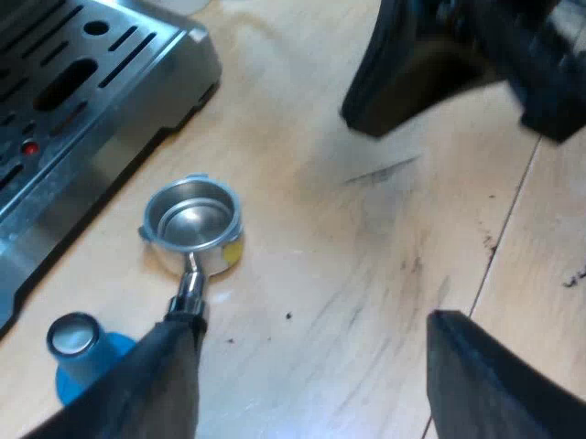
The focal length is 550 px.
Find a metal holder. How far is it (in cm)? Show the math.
Location: (192, 222)
Endpoints: (144, 221), (230, 266)
Apparent span = sqrt((230 - 144)**2 + (266 - 221)**2) = 97 px
Physical span ~ 6.1 cm
Depth = focal length * physical span / apparent span = 550 * 6.1 / 97 = 34.6 cm
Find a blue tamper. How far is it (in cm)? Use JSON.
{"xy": [78, 352], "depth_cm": 25.8}
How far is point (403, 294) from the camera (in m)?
0.362
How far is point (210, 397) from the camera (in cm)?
31.9
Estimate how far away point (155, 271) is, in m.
0.361
